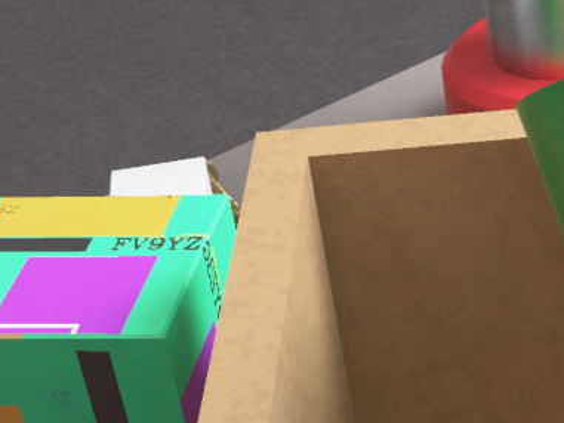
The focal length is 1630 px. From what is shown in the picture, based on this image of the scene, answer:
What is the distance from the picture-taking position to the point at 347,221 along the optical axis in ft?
1.213

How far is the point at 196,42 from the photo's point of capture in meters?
2.278

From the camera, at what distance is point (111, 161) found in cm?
203.0

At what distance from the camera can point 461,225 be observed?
0.367 metres

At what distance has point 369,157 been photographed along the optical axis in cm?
36.0

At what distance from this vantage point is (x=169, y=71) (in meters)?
2.214

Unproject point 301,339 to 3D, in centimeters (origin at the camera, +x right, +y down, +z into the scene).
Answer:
(0.4, 2.6, 33.0)

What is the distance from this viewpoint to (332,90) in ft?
6.880

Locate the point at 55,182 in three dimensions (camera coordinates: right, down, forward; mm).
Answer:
(-274, -35, 2009)

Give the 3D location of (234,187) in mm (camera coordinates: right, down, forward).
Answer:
(-17, -9, 590)

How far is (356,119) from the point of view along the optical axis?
2.029 feet

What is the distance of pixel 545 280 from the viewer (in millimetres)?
374
